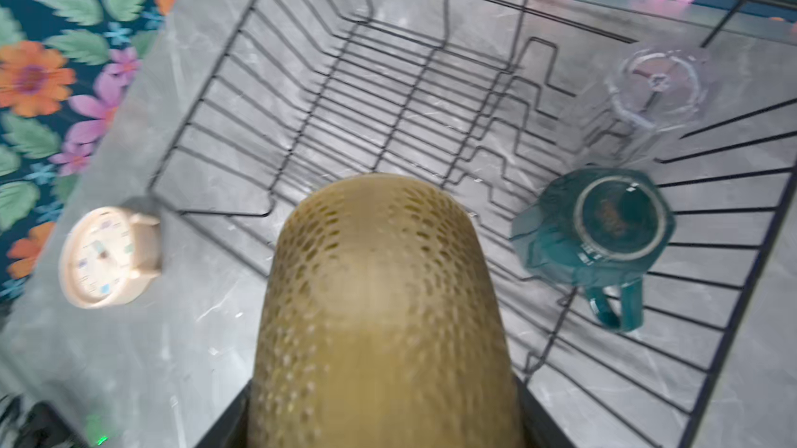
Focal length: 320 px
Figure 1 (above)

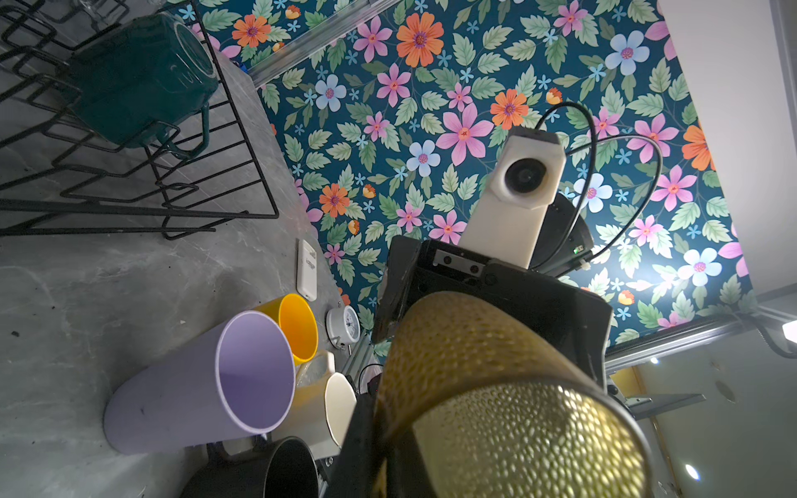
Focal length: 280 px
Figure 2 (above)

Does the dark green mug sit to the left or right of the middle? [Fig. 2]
left
